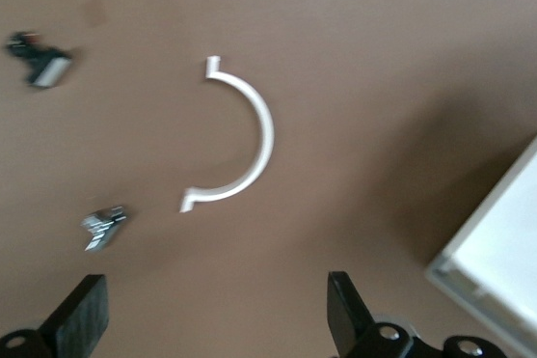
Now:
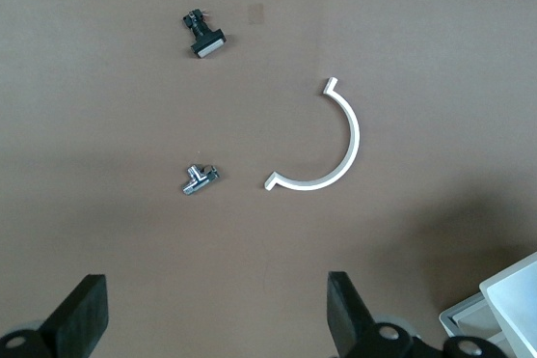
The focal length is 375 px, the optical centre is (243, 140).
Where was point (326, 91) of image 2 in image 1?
[209, 74]
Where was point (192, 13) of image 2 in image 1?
[16, 39]
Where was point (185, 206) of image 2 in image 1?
[101, 265]
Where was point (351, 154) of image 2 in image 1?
[268, 135]
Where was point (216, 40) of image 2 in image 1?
[54, 60]
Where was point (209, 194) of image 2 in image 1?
[123, 240]
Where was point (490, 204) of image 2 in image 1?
[437, 133]
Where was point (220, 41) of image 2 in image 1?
[62, 61]
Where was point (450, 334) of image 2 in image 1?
[444, 289]
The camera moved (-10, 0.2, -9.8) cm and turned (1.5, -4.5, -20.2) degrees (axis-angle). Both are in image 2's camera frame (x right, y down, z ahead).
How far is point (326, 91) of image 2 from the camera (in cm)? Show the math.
Match in image 1: (209, 74)
Lens distortion: small
Corrected for the turn = (209, 74) rotated by (-1.5, 4.5, 20.2) degrees = (261, 81)
Parallax in x = 261 - 326 = -65 px
Pixels from centre = 261 - 243 = 18 px
Depth = (focal length * move right - pixels from centre * move ahead) / parallax = (375 * (-10) - 18 * (-9.8)) / (-65) = (-3750 - (-176.4)) / (-65) = -3573.6 / (-65) = 55.0 cm
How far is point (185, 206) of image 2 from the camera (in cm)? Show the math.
Match in image 1: (101, 265)
Lens distortion: small
Corrected for the turn = (101, 265) rotated by (-1.5, 4.5, 20.2) degrees = (97, 221)
Parallax in x = 97 - 185 = -88 px
Pixels from centre = 97 - 243 = -146 px
Depth = (focal length * move right - pixels from centre * move ahead) / parallax = (375 * (-10) - (-146) * (-9.8)) / (-88) = (-3750 - 1430.8) / (-88) = -5180.8 / (-88) = 58.9 cm
